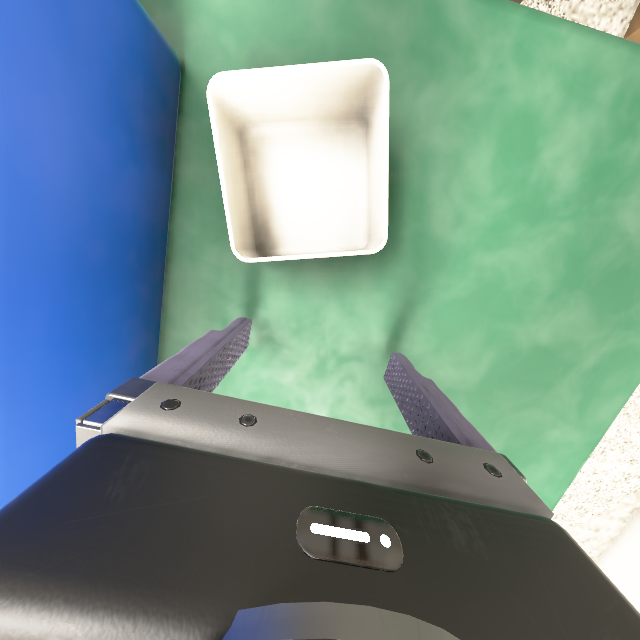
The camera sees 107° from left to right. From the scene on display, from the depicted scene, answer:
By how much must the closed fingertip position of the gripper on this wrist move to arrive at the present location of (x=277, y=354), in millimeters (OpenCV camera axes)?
(-37, 7, 22)

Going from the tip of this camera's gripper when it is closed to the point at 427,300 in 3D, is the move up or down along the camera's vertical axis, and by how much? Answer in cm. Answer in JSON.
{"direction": "up", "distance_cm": 3.9}

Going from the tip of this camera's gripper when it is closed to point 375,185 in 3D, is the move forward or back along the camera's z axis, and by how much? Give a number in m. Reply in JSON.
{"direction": "back", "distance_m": 0.040}

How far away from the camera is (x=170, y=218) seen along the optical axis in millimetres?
177

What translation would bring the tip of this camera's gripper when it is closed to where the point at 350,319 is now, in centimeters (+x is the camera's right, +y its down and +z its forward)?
(2.6, -2.4, 1.3)

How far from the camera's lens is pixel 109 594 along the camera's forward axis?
0.029 m

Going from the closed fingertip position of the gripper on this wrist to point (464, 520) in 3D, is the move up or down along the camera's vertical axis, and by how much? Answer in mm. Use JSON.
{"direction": "down", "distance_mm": 19}

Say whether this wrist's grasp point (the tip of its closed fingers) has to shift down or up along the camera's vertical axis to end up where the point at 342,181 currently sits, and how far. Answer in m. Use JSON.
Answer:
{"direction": "up", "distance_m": 0.122}

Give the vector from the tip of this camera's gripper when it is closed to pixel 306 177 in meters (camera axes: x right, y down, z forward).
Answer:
(-0.010, -0.124, -0.018)

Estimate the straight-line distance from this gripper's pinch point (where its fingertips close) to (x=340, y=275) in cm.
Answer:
6.1

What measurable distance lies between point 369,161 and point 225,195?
0.097m

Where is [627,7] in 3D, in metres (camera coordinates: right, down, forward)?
(0.898, -0.912, 0.685)

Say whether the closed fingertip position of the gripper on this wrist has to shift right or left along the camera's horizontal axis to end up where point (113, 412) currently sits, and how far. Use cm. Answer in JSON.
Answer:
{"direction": "left", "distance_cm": 6.0}

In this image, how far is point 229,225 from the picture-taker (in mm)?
131

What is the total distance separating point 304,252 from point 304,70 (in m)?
0.095

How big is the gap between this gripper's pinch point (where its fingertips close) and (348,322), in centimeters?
3.5

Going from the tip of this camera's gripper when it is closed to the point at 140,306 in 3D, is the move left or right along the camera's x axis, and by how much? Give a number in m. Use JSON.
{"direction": "left", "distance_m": 0.127}

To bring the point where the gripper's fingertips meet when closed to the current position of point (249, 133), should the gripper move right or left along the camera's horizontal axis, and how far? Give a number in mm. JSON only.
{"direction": "left", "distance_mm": 48}

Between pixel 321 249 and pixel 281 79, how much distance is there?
93 mm

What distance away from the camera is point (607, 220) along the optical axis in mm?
175
